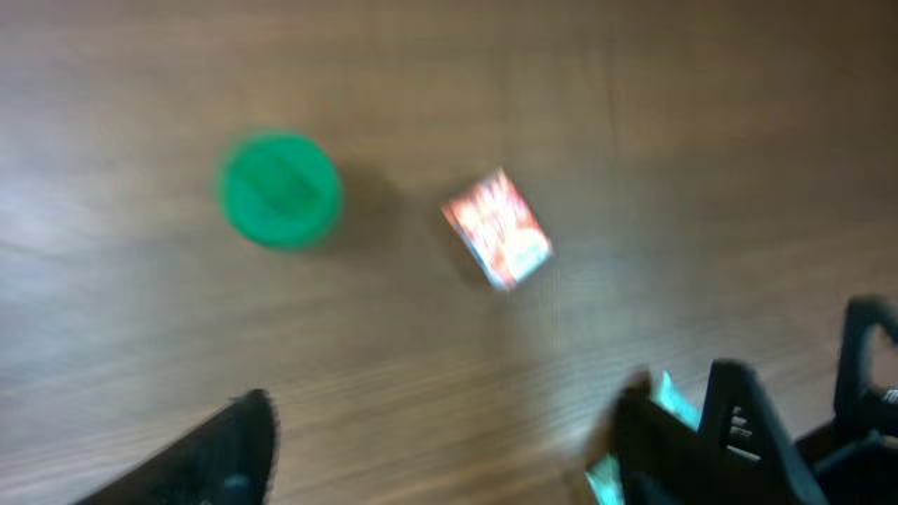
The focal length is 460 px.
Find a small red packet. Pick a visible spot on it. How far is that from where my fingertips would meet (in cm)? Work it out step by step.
Where the fingertips would meet: at (445, 414), depth ≈ 9.5 cm
Small red packet: at (491, 218), depth ≈ 34.7 cm
Forward = object depth − fingertip depth = 34.7 − 9.5 = 25.2 cm
Right of the fingertips ≈ 3.2 cm
Down from the fingertips ≈ -6.0 cm
Straight-line distance = √(forward² + right² + down²) = √(25.2² + 3.2² + (-6.0)²) = 26.1 cm
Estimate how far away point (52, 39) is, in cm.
30.8
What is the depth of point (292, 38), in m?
0.35
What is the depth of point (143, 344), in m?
0.31
